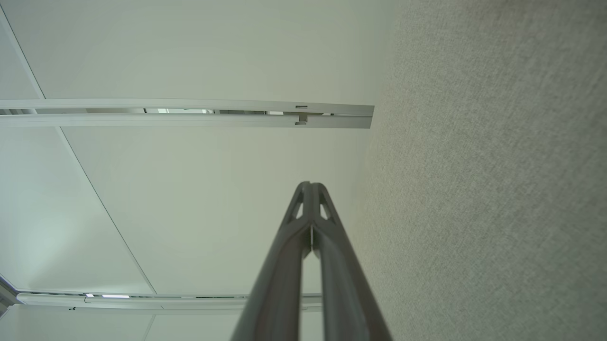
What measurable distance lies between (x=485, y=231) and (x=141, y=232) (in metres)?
1.003

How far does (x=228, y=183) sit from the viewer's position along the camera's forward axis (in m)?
0.757

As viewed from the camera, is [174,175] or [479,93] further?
[174,175]

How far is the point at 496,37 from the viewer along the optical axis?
152 millimetres

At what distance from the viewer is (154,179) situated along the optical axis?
740 mm

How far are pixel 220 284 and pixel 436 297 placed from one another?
3.227ft

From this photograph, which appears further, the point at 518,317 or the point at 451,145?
the point at 451,145

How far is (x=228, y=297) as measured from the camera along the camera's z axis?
3.388 ft

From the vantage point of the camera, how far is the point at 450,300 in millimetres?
203

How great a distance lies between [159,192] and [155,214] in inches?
3.94

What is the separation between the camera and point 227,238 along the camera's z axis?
0.866 metres

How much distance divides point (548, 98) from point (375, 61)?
1.811ft

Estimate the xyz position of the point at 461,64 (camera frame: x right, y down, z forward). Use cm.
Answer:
(12.9, -8.5, 18.7)

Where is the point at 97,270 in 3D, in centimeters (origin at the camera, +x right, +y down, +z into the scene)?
(-85.0, 42.0, 93.7)

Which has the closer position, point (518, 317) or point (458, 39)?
point (518, 317)

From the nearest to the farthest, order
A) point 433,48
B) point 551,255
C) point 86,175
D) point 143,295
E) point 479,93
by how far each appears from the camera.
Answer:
point 551,255 → point 479,93 → point 433,48 → point 86,175 → point 143,295

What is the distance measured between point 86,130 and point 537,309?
3.097ft

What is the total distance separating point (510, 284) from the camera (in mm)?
145

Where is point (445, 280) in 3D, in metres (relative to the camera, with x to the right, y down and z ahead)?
(0.130, 0.102, 0.212)

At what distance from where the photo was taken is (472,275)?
0.178 m

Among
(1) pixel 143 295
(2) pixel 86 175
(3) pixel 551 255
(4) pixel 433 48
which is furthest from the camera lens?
(1) pixel 143 295

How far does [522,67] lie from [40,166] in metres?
1.115

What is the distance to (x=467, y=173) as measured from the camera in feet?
0.594
